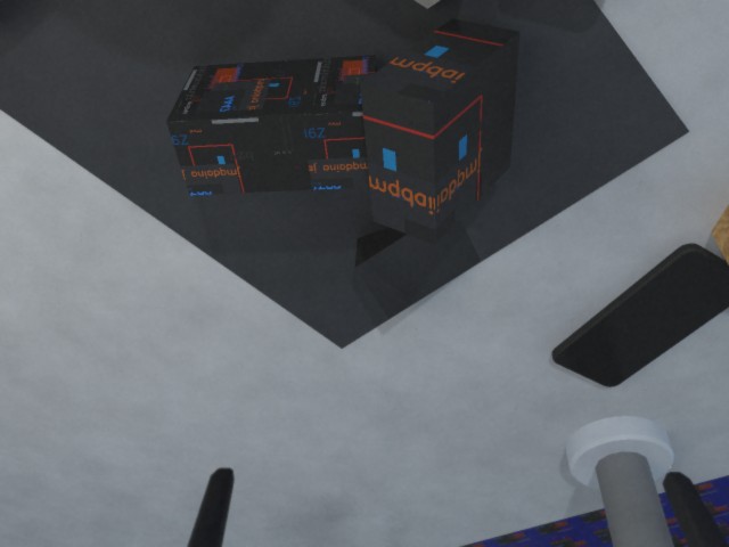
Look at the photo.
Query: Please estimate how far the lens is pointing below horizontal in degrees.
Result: approx. 47°
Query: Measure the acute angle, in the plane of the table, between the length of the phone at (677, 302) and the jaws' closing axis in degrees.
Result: approx. 60°
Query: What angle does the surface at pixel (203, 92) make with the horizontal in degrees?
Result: approx. 90°
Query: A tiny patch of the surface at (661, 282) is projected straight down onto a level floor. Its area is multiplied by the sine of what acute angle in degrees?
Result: approx. 89°
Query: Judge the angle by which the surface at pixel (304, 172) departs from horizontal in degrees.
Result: approx. 0°
